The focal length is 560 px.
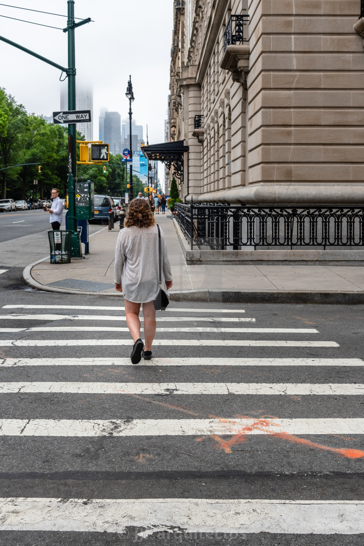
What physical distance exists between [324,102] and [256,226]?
3.84 metres

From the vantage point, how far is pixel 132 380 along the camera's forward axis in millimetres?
5496

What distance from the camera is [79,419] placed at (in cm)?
448

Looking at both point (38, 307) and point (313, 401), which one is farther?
point (38, 307)

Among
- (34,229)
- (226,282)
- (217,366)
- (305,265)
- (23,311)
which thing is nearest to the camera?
(217,366)

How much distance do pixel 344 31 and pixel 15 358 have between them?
42.8 ft

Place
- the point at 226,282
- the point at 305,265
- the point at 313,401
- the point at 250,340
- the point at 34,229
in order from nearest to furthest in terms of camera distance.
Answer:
the point at 313,401 → the point at 250,340 → the point at 226,282 → the point at 305,265 → the point at 34,229

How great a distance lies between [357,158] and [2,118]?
2408 inches

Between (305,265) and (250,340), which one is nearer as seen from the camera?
(250,340)

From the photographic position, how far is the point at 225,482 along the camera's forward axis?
11.3 ft

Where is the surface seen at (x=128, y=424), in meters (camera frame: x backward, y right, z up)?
(-4.38, -0.42, -1.20)

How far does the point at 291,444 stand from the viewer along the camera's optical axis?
3994mm

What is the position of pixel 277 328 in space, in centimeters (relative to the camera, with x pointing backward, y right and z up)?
(-788, 135, -79)

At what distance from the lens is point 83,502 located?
126 inches

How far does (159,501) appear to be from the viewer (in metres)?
3.21

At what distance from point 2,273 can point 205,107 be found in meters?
24.2

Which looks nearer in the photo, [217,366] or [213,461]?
[213,461]

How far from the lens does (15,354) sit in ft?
21.0

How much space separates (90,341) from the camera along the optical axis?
7.08 metres

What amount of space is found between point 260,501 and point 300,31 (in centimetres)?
1432

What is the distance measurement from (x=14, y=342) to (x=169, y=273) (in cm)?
228

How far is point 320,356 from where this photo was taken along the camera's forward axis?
636cm

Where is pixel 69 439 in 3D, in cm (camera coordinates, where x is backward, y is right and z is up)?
(-409, -83, -122)
